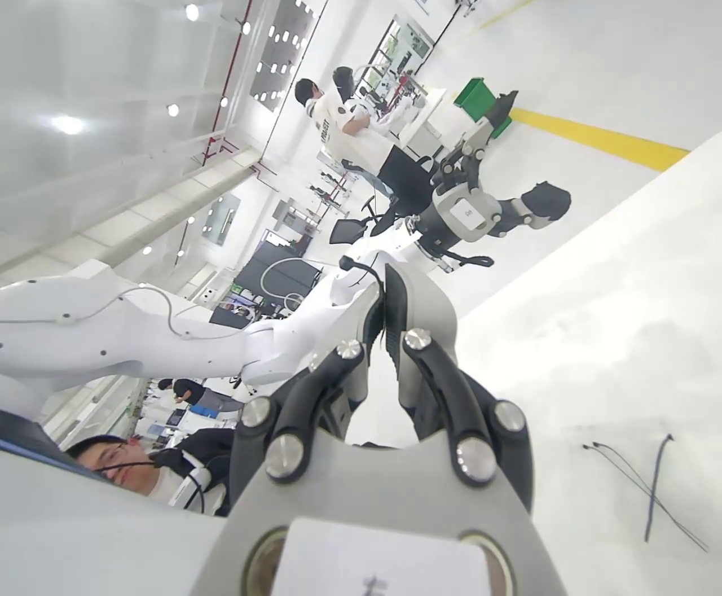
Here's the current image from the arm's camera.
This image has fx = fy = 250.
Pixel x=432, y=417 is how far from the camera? around 0.08 m
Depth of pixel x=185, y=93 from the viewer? around 4.63 m
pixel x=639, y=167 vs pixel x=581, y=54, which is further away pixel x=581, y=54
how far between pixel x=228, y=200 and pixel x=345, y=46 around 4.12 m
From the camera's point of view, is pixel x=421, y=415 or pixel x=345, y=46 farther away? pixel x=345, y=46
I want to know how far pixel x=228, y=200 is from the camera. around 5.69 m
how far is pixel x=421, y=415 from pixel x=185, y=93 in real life around 6.77 m
